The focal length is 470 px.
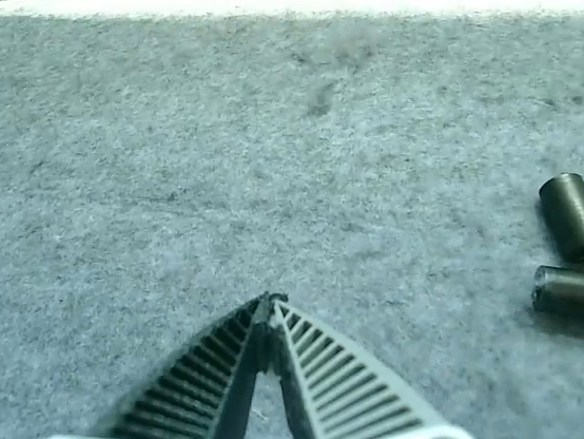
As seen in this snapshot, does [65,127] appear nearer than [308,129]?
No

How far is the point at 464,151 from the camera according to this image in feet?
0.769

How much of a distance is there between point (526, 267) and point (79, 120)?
0.841 feet

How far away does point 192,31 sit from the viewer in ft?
1.062

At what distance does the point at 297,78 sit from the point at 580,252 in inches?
6.87

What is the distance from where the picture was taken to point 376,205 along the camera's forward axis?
22.6cm

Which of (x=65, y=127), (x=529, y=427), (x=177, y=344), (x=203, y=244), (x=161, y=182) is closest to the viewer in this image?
(x=529, y=427)

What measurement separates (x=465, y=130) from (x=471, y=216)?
5.2 centimetres

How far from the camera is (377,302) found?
19.8 cm

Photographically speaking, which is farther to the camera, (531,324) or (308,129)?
(308,129)

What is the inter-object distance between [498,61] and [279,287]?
178 mm

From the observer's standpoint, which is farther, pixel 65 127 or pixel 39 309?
pixel 65 127

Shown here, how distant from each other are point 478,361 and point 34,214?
0.227 m

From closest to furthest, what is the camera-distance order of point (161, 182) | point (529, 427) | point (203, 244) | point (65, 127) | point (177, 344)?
1. point (529, 427)
2. point (177, 344)
3. point (203, 244)
4. point (161, 182)
5. point (65, 127)

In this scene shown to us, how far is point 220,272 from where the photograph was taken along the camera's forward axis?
217mm

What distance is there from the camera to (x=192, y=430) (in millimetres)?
84

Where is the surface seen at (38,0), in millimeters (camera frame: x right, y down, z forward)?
(-196, -169, 375)

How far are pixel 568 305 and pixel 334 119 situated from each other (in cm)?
14.4

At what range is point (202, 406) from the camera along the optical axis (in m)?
0.091

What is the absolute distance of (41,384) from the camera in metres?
0.201

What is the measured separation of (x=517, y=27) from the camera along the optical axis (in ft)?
0.919

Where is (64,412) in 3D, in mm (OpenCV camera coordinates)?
(-92, 78, 192)

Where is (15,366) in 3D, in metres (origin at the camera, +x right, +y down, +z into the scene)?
(-0.120, 0.064, 0.207)
